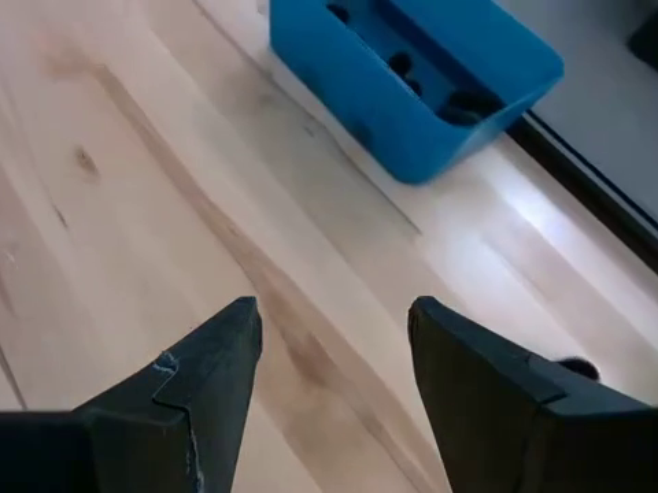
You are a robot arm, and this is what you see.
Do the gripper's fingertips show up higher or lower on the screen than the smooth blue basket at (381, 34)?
Lower.
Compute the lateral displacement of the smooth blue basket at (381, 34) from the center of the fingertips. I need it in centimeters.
5.8 cm right.
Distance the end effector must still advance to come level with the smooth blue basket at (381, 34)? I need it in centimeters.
31.3 cm.
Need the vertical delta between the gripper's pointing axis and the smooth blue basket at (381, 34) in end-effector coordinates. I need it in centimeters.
8.7 cm up.
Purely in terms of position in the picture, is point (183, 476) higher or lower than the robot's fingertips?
Lower.
